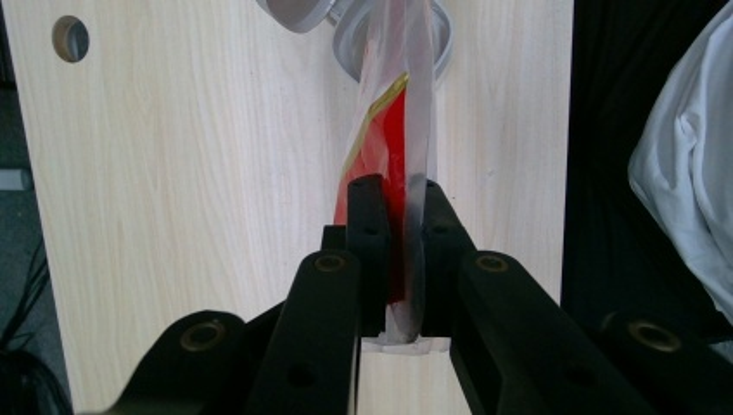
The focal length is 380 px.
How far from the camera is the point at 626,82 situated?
0.396 meters

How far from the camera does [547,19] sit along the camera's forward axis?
32.4 cm

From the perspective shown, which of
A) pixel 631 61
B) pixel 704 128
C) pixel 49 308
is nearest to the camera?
pixel 704 128

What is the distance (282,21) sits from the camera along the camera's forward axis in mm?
228

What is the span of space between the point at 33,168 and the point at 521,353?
0.585m

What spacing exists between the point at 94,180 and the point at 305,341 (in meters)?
0.493

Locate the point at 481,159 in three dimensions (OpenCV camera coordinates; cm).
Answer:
(11.1, -4.4, 35.3)

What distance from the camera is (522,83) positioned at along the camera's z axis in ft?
1.103

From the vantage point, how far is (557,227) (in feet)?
1.149

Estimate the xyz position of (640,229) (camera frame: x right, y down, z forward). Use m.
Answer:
(0.298, 0.024, 0.400)

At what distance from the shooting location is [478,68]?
34.1 centimetres

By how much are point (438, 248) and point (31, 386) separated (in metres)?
1.712

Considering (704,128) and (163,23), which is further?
(163,23)

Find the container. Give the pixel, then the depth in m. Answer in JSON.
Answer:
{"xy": [443, 42], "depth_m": 0.257}

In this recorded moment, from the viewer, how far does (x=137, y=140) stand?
0.418 metres

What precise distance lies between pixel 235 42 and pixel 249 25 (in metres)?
0.022

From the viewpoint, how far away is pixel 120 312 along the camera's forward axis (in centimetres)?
46.0

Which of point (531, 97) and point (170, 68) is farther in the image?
point (170, 68)

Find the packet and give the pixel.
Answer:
(391, 147)
